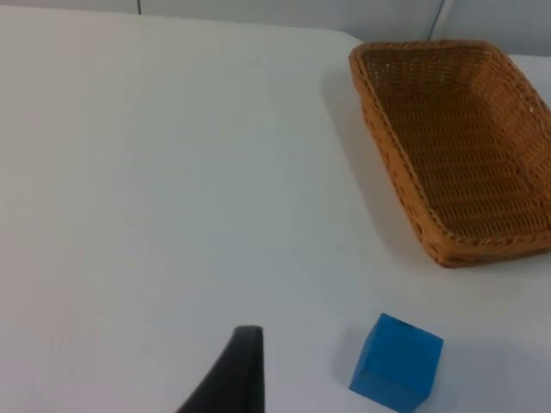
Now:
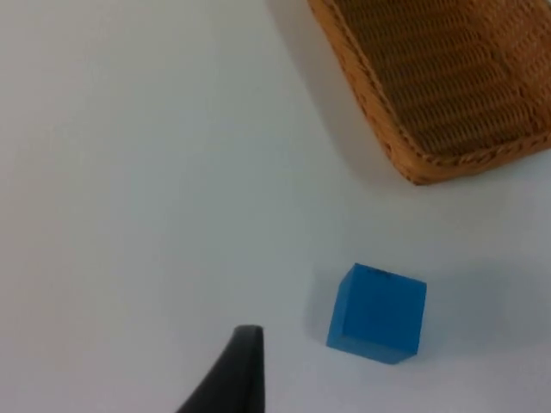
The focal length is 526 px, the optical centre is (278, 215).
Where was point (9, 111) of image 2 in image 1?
[116, 166]
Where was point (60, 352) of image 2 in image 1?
[124, 355]
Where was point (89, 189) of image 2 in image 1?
[168, 232]
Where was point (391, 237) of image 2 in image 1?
[416, 306]
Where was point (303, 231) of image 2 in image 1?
[339, 289]
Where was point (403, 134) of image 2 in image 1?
[432, 215]
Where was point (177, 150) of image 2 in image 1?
[242, 211]
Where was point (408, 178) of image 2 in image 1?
[436, 260]
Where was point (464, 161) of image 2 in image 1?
[483, 243]
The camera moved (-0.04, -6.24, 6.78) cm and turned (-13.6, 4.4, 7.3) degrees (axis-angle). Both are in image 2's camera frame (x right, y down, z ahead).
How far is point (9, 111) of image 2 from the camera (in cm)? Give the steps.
Match in image 1: (116, 166)
Lens distortion: small
With the camera's turn undone = (116, 166) rotated by (13.6, -4.4, -7.3) degrees = (48, 58)
Shift in y = 58 - 111 = -53 px
Pixels from centre = 58 - 215 = -157 px
Depth = (focal length · move down - pixels from centre · move ahead) / shift = (526 · (-6.24) - (-157) · 6.78) / (-53) = (-3282.24 - (-1064.46)) / (-53) = -2217.78 / (-53) = 41.8 cm
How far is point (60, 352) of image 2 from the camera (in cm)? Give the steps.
Match in image 1: (124, 355)
Lens distortion: small
With the camera's turn undone = (124, 355) rotated by (13.6, -4.4, -7.3) degrees = (97, 250)
Shift in y = 250 - 352 = -102 px
Pixels from centre = 250 - 215 = 35 px
Depth = (focal length · move down - pixels from centre · move ahead) / shift = (526 · (-6.24) - 35 · 6.78) / (-102) = (-3282.24 - 237.3) / (-102) = -3519.54 / (-102) = 34.5 cm
